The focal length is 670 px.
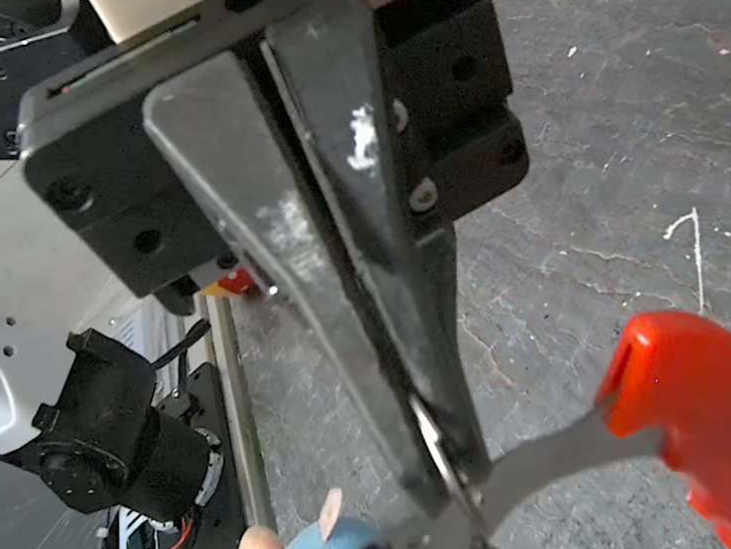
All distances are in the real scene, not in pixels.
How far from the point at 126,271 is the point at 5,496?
25.44 inches

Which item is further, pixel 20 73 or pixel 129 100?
pixel 20 73

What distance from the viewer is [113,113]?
131mm

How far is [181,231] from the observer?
159mm

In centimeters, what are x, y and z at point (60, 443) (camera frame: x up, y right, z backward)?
(-9.2, -18.3, -44.4)

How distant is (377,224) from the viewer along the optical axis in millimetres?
106

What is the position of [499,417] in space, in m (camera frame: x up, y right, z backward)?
(-0.078, 0.082, -0.408)

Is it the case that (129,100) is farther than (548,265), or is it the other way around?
(548,265)

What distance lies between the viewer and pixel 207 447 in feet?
1.744

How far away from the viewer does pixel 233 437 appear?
54.3 centimetres

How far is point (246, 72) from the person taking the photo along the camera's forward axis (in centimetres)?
12.2

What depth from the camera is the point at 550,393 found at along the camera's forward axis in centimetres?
39.2

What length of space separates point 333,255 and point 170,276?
0.239 ft

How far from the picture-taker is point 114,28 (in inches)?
5.65

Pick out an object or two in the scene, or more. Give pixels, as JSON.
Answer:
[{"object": "red segment", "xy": [724, 442]}, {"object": "thin white bent wire", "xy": [701, 274]}]

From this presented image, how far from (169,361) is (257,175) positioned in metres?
0.514

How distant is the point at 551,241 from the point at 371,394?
1.229ft

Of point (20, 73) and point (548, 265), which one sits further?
point (548, 265)
